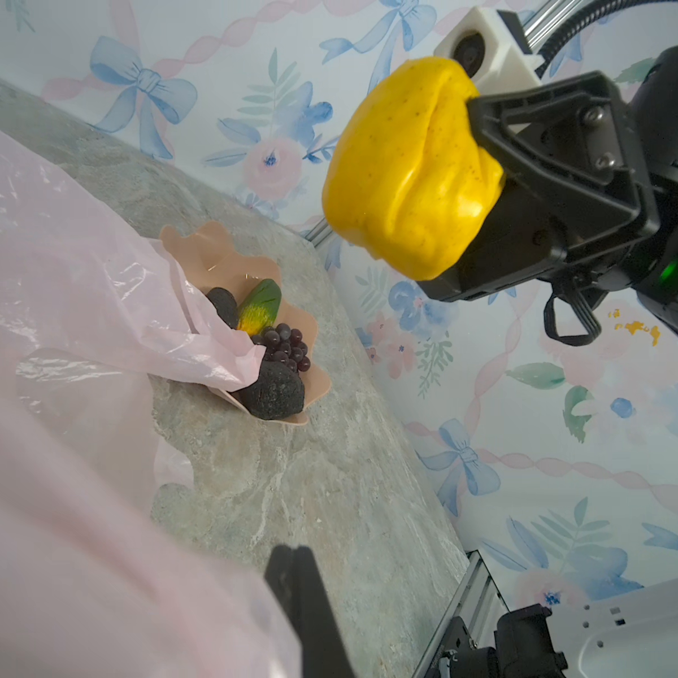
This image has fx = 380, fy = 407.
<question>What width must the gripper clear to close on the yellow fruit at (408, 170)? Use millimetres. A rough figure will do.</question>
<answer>~65 millimetres</answer>
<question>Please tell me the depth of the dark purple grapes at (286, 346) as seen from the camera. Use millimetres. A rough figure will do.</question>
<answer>~439 millimetres</answer>
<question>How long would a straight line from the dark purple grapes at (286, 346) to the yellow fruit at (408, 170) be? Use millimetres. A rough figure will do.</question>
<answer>~310 millimetres</answer>
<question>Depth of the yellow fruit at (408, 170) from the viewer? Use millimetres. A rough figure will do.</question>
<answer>~140 millimetres</answer>
